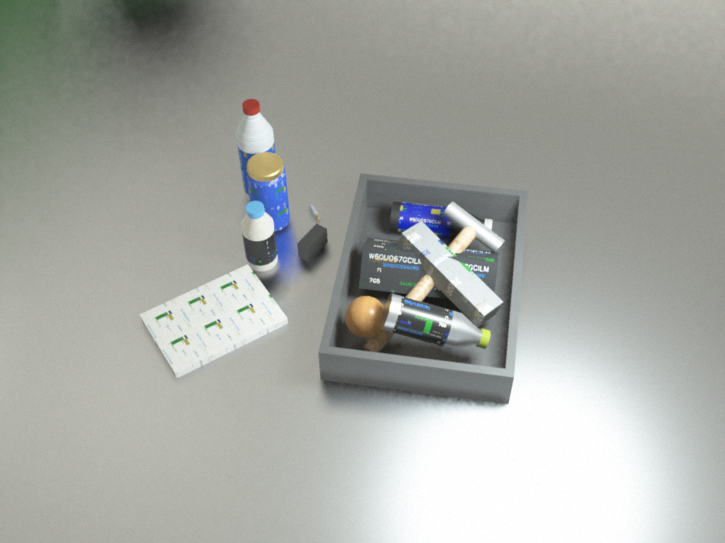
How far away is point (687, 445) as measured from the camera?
1460 millimetres

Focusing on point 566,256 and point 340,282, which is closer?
point 340,282

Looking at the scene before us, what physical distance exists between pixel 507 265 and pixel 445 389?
0.295 meters

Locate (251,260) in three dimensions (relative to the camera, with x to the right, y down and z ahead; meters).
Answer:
(-0.192, -0.019, 1.676)

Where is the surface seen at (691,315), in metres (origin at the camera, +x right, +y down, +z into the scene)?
(0.551, 0.074, 1.619)

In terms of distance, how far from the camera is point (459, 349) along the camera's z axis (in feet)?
5.168

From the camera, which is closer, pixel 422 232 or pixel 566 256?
pixel 422 232

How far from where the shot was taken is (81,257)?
5.633 feet

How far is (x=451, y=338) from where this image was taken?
148.1cm

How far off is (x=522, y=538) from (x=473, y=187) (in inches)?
24.88

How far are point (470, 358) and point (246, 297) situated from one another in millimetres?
391

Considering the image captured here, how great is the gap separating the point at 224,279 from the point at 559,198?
63.9cm

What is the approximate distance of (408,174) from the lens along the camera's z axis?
1845mm

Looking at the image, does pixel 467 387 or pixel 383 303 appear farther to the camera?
pixel 383 303

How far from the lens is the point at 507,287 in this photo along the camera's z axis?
5.441 feet

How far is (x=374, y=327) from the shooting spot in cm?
151.7

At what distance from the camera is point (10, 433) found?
4.876 ft
